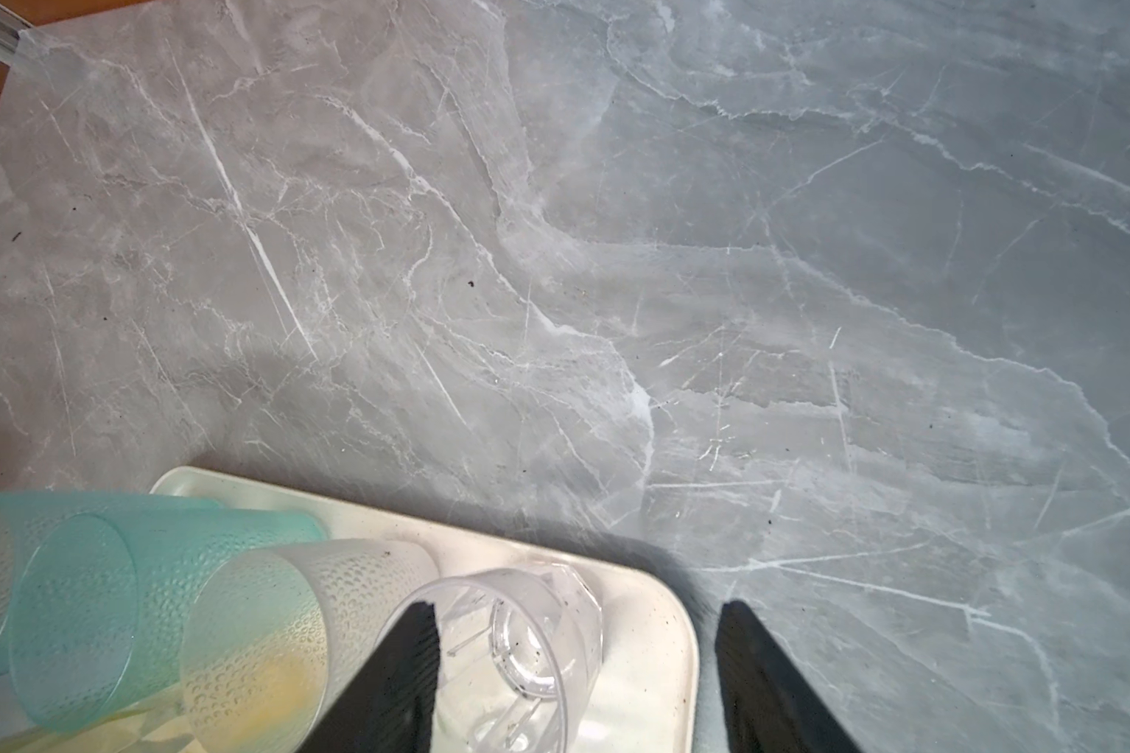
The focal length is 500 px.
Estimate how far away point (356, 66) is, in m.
0.395
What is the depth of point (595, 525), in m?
0.272
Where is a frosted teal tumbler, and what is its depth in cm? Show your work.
Pixel: (118, 572)
Edges: (76, 517), (183, 629)
Apparent span = sqrt((183 - 76)**2 + (629 - 517)**2) = 155 px
Physical span ~ 6.8 cm
Depth = focal length * physical span / apparent span = 500 * 6.8 / 155 = 21.9 cm
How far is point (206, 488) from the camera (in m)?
0.342
